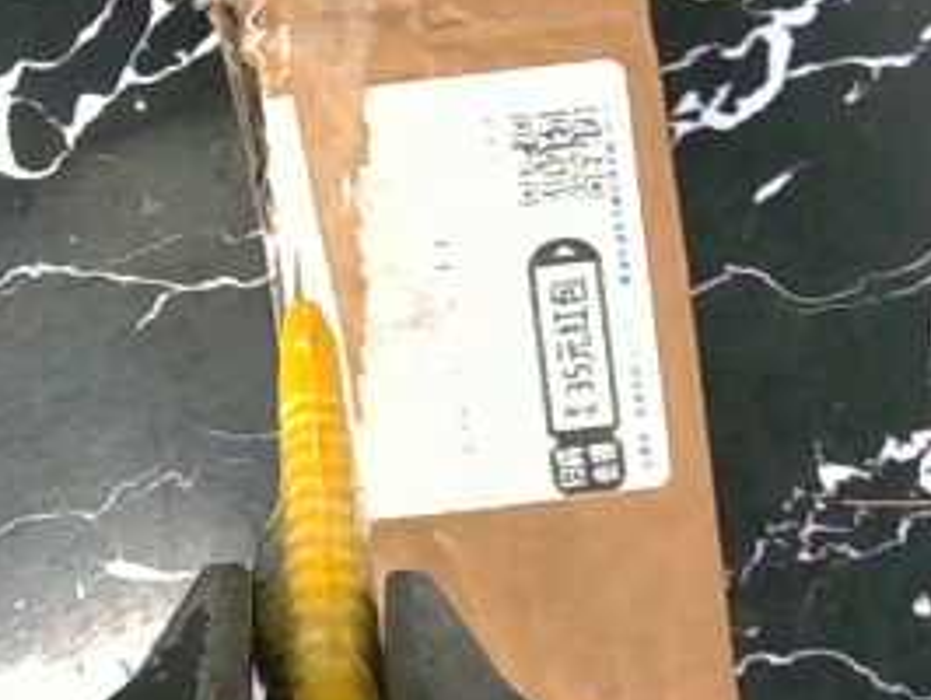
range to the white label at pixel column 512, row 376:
9.5 inches
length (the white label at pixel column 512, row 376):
2.9 inches
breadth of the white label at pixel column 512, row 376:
2.0 inches
